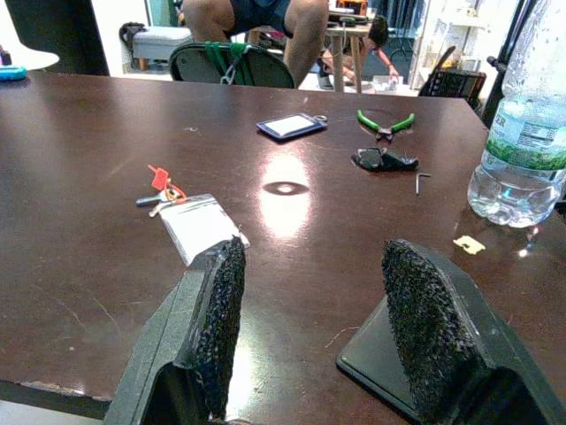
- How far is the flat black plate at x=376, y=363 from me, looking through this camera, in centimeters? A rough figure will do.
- The camera is 24 centimeters from the flat black plate at x=376, y=363.
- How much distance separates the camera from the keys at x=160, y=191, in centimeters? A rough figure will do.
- 43 centimeters from the camera.
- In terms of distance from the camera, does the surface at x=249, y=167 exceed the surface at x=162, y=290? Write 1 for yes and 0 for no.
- 1
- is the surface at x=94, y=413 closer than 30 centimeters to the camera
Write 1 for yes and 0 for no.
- 1
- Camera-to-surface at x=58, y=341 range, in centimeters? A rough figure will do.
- 25 centimeters from the camera.
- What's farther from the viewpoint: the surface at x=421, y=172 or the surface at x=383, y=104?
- The surface at x=383, y=104 is farther.
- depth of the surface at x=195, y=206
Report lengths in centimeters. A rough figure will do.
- Depth: 40 centimeters.
